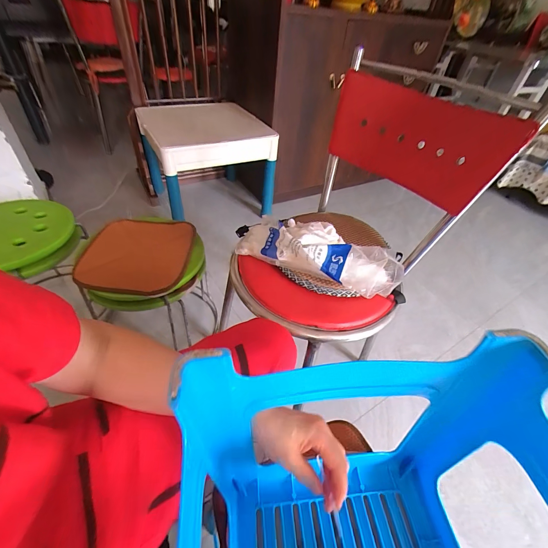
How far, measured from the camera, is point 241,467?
406 mm

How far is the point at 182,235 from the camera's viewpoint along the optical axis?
81.6 centimetres

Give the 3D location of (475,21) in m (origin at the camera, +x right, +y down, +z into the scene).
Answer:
(1.358, -1.700, 1.971)

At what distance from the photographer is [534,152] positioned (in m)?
1.780

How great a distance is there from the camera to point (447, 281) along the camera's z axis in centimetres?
130.7

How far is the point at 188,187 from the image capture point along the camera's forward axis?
161.4cm

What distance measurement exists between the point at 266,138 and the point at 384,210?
3.622 feet

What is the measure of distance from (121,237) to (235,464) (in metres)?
0.651

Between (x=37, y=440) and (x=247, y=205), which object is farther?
(x=247, y=205)

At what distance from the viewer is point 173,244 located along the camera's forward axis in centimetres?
80.2

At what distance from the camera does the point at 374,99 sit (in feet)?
2.137

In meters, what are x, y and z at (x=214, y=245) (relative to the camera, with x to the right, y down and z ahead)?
(-0.270, -0.131, 1.328)

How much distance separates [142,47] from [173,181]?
102.8cm

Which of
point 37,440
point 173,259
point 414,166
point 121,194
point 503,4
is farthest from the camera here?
point 503,4

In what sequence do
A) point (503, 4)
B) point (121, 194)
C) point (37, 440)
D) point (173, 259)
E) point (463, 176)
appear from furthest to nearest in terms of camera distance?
point (503, 4) > point (121, 194) > point (173, 259) > point (463, 176) > point (37, 440)

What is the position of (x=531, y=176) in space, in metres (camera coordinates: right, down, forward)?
(1.606, -0.606, 1.824)

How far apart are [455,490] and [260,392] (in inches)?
30.67

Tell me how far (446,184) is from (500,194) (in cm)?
189.0

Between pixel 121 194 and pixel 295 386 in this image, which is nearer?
pixel 295 386

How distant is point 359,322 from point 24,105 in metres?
2.598

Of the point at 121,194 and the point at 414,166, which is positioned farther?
the point at 121,194

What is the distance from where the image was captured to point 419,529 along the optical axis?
405 millimetres

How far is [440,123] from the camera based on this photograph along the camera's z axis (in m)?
0.587
